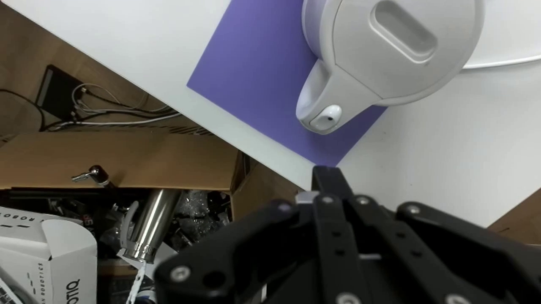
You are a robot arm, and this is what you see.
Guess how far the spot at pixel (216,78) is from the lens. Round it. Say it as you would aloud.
Forty-four centimetres
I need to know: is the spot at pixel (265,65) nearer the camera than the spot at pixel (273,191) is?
Yes
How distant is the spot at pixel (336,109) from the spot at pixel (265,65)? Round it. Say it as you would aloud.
Nineteen centimetres
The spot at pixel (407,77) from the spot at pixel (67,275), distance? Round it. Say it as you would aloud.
Ninety-five centimetres
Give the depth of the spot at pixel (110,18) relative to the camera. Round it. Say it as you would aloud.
Forty-one centimetres
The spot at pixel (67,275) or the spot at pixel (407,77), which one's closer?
The spot at pixel (407,77)
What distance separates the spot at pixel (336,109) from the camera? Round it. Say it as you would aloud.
Twenty-seven centimetres
